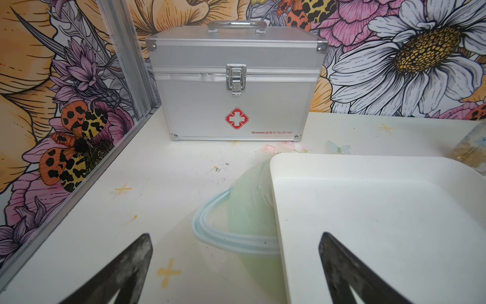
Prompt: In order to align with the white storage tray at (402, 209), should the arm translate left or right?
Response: right

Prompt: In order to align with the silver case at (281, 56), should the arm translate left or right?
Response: right

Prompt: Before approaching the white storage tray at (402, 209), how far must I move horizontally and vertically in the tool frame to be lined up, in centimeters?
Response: 21.7 right, 8.2 down

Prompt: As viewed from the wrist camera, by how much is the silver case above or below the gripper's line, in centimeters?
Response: 8.7 up

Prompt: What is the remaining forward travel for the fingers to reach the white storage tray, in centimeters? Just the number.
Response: 10.3

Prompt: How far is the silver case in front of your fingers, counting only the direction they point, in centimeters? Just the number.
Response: 20.4

